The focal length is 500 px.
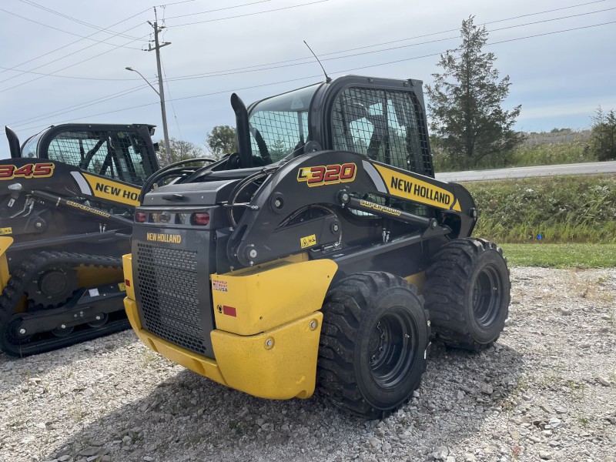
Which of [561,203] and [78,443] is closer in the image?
[78,443]

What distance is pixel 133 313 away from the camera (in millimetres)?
3758

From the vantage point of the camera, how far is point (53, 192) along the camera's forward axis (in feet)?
19.2

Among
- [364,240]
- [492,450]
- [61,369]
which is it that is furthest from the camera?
[61,369]

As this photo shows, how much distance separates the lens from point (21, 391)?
14.5 ft

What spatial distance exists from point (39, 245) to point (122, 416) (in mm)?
2833

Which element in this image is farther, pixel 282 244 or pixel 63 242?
pixel 63 242

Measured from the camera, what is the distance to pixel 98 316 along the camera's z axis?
5.82m

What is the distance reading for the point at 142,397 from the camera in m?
4.05

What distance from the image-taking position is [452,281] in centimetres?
419

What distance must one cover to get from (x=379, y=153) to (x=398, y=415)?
2.09 meters

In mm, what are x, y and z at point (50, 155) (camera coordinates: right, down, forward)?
(-3249, -957, 6316)

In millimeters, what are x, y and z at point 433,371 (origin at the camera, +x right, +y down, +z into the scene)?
(1030, 1150, 4098)

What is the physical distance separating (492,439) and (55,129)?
6033 millimetres

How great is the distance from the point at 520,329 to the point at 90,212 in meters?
5.06

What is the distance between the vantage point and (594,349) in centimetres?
440

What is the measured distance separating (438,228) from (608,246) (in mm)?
7230

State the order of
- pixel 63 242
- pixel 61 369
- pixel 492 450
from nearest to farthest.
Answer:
1. pixel 492 450
2. pixel 61 369
3. pixel 63 242

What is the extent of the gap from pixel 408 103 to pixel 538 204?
32.3ft

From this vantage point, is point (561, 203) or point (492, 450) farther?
point (561, 203)

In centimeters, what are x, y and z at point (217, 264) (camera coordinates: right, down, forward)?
(-54, 20, 300)

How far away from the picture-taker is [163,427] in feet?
11.6

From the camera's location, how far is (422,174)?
4629mm
